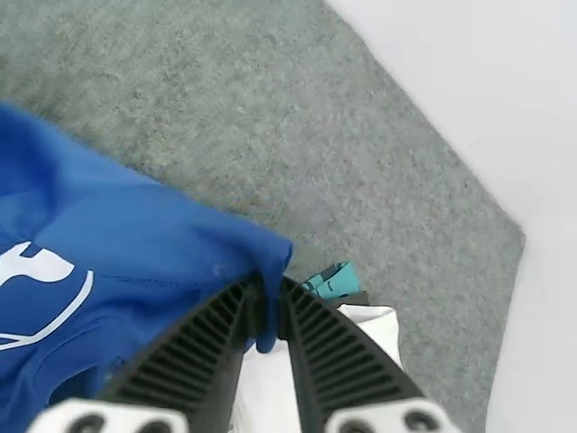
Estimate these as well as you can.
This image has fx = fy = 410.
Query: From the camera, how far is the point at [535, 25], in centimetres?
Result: 37.7 centimetres
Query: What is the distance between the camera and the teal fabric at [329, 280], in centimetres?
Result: 37.7 centimetres
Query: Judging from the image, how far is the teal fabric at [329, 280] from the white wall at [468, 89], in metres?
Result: 0.271 metres
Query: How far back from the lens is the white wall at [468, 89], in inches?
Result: 18.0 inches
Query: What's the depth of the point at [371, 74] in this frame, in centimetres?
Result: 47.3 centimetres
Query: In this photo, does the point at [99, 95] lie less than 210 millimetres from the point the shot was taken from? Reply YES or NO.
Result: NO
